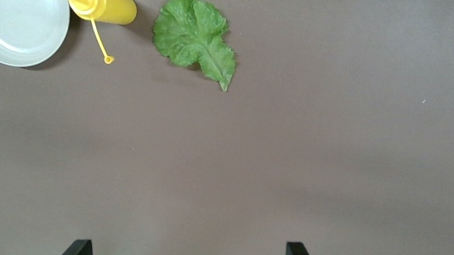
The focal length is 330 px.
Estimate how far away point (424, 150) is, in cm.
57.0
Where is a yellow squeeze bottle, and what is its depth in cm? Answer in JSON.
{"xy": [95, 2], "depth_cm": 40.6}
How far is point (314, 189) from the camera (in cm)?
60.7
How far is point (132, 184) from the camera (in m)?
0.635
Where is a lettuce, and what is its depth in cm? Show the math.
Location: (190, 26)
Opposite edges: (159, 15), (234, 56)
Size in the image = sqrt((234 - 159)^2 + (56 - 15)^2) = 85 px
Physical size ≈ 14.0 cm
Depth = focal length * physical size / size in the image = 330 * 14.0 / 85 = 54.4 cm
